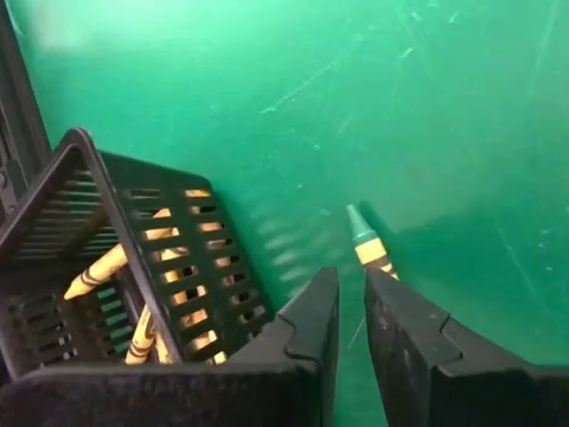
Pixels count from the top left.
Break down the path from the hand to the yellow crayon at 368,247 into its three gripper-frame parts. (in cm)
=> 0.5 cm to the right, 0.6 cm up, 1.2 cm forward
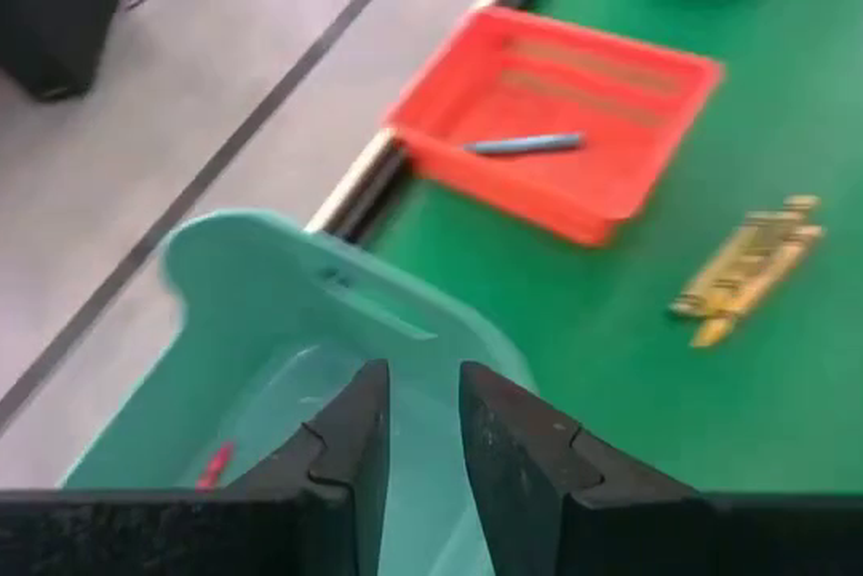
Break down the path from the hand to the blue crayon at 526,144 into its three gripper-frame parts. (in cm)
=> 8.6 cm to the right, 3.1 cm up, 25.5 cm forward
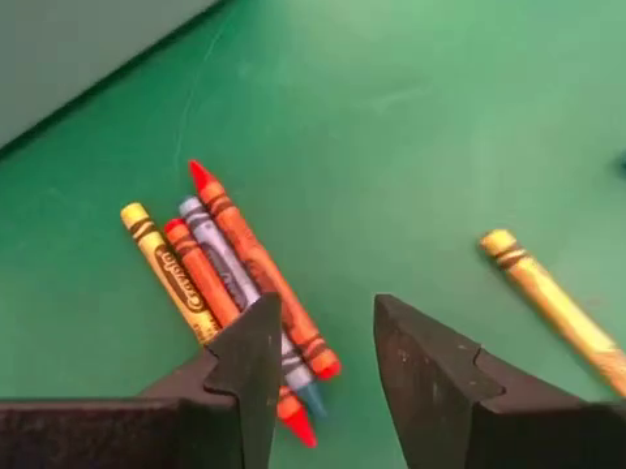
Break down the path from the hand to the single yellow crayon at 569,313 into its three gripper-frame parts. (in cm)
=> 8.1 cm to the right, 1.4 cm down, 2.4 cm forward
